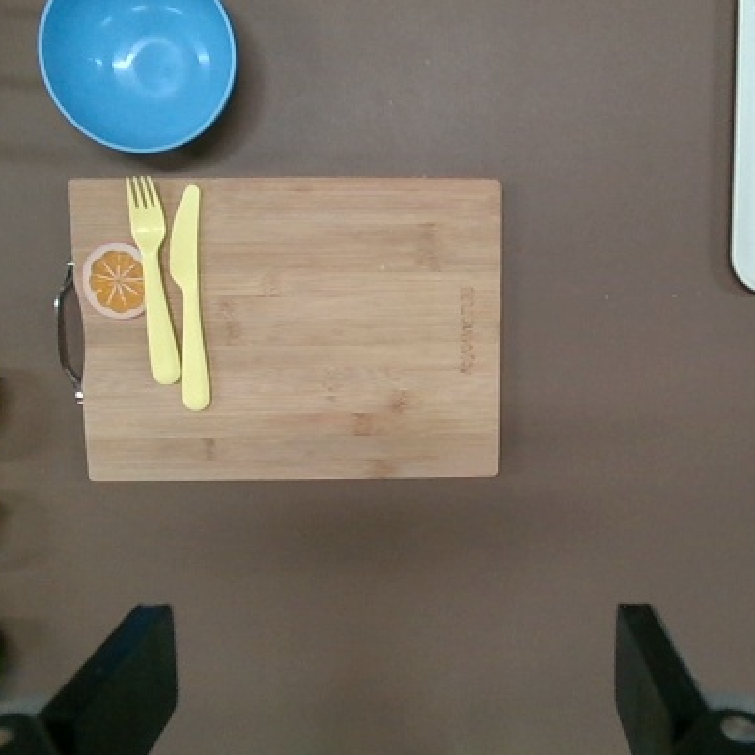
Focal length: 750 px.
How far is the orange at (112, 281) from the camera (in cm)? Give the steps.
Real size ≈ 5.6 cm
Edge pixels: (112, 244), (112, 317)
Size in pixels = 317 − 244 = 73 px
Depth = focal length × real size / size in pixels = 750 × 5.6 / 73 = 57.5 cm
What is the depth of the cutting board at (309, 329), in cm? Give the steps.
Real size ≈ 32.2 cm
Edge pixels: (83, 329), (499, 329)
Size in pixels = 499 − 83 = 416 px
Depth = focal length × real size / size in pixels = 750 × 32.2 / 416 = 58.1 cm
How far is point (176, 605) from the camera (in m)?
0.625
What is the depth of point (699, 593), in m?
0.647
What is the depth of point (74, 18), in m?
0.524
